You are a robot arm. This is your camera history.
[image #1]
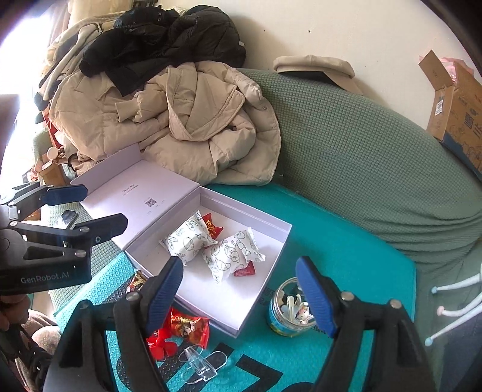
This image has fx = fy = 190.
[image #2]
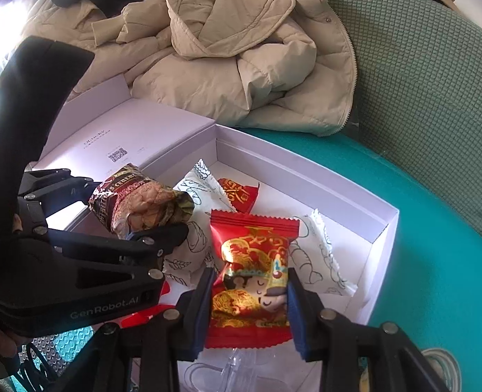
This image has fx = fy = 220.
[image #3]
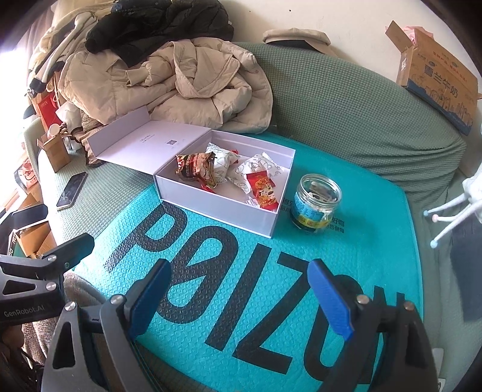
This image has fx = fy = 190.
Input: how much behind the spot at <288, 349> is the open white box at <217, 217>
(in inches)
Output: ~5.2 inches
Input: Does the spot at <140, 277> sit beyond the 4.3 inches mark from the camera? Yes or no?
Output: Yes
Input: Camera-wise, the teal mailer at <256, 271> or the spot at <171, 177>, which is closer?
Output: The teal mailer at <256, 271>
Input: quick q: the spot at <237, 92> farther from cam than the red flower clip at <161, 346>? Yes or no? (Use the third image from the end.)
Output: Yes
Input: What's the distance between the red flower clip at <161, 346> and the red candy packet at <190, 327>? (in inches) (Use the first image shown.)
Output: ~2.1 inches
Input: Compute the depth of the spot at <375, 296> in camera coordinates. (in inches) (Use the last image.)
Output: ~8.7 inches
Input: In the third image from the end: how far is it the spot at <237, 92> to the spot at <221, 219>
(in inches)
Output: ~13.5 inches
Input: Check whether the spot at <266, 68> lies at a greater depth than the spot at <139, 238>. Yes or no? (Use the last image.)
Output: Yes
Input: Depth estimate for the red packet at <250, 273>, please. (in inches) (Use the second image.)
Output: ~3.9 inches
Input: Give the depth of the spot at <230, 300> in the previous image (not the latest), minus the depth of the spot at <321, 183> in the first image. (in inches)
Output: -15.1 inches
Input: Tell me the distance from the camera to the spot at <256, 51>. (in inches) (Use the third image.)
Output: ~17.5 inches
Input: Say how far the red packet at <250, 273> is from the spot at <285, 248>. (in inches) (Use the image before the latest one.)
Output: ~0.9 inches
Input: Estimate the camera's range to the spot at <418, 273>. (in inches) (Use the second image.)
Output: ~6.3 inches
